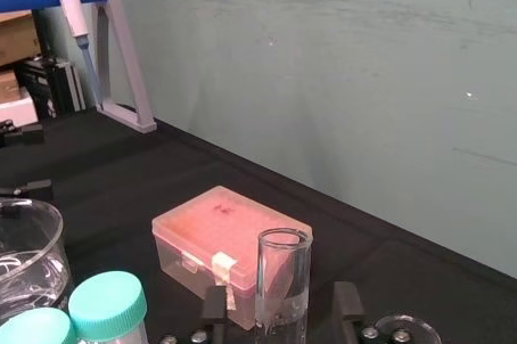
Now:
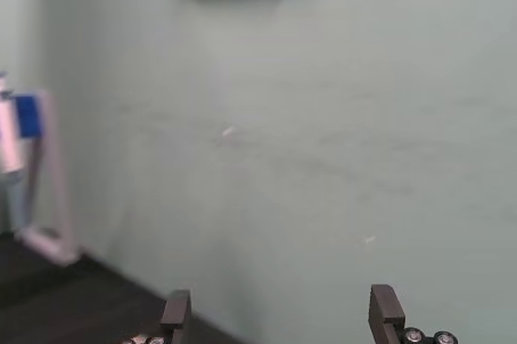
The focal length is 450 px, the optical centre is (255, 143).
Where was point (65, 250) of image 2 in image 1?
[144, 118]
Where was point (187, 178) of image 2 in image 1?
[260, 45]
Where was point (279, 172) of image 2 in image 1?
[362, 26]
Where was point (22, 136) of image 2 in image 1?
[83, 0]
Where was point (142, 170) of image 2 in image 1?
[213, 43]
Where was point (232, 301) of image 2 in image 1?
[313, 170]
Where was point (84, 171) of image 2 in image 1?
[156, 51]
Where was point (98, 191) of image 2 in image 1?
[171, 71]
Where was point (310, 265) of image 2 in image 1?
[397, 127]
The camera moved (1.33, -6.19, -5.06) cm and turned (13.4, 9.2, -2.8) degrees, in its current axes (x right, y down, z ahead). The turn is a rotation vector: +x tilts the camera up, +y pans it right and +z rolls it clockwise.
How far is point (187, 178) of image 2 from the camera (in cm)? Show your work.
In image 1: (260, 45)
Lens distortion: small
Corrected for the turn = (260, 45) rotated by (-13.4, -9.2, 2.8) degrees = (190, 150)
Shift in y = 150 - 178 = -28 px
Pixels from centre = 150 - 143 = 7 px
Depth = (focal length * move down - pixels from centre * move ahead) / shift = (450 * (-6.19) - 7 * (-5.06)) / (-28) = (-2785.5 - (-35.42)) / (-28) = -2750.08 / (-28) = 98.2 cm
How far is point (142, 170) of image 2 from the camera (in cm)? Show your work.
In image 1: (213, 43)
Lens distortion: small
Corrected for the turn = (213, 43) rotated by (-13.4, -9.2, 2.8) degrees = (142, 145)
Shift in y = 145 - 170 = -25 px
Pixels from centre = 145 - 143 = 2 px
Depth = (focal length * move down - pixels from centre * move ahead) / shift = (450 * (-6.19) - 2 * (-5.06)) / (-25) = (-2785.5 - (-10.12)) / (-25) = -2775.38 / (-25) = 111.0 cm
